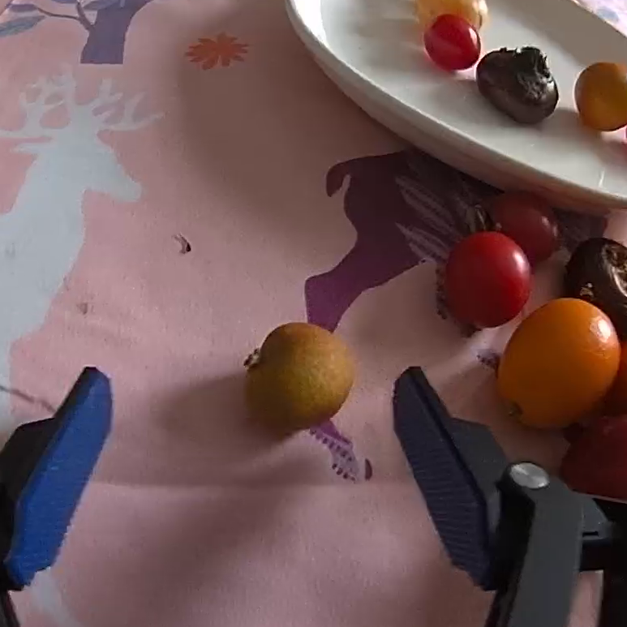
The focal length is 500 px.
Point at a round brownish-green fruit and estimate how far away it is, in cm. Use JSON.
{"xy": [300, 370], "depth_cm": 11.9}
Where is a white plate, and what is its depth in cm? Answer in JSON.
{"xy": [350, 0], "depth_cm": 26.8}
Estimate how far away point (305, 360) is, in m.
0.121
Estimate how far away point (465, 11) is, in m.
0.237
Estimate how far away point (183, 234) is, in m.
0.174
